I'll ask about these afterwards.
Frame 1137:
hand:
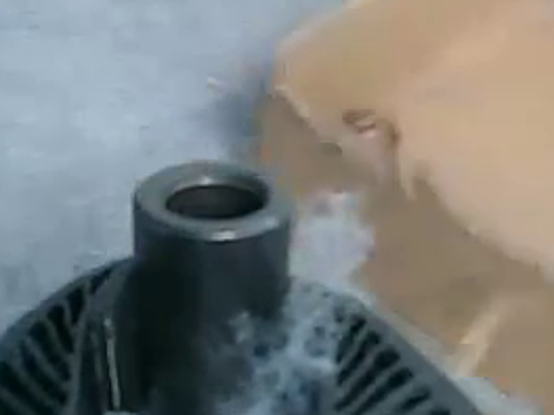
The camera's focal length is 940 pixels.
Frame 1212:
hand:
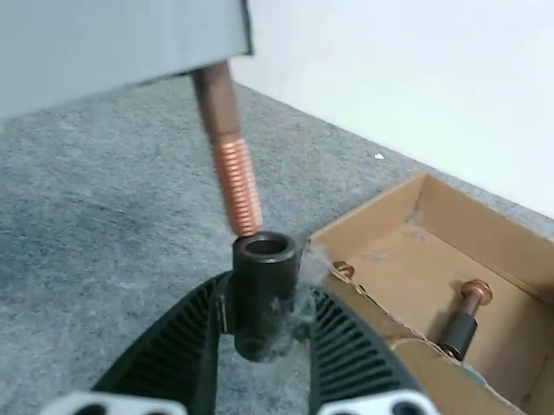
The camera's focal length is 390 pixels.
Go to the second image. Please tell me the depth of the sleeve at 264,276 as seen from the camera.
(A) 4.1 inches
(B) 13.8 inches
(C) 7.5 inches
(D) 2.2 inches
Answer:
A
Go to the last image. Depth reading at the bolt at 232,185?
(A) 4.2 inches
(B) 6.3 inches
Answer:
A
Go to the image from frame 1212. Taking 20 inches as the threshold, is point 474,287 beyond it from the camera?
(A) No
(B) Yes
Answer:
A
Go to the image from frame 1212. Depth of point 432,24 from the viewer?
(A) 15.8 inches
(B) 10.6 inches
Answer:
A
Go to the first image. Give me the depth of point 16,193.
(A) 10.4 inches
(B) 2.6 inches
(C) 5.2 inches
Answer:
A
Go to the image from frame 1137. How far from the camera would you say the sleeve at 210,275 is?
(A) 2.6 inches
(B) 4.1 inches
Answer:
B
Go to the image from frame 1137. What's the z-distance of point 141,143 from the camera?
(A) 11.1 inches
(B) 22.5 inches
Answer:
A
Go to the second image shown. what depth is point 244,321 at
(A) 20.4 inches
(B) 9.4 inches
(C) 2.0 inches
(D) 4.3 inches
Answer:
D
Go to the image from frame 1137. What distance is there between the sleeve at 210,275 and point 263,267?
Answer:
0.2 inches
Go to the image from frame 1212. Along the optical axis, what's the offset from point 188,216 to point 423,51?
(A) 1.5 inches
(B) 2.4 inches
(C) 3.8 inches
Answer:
C
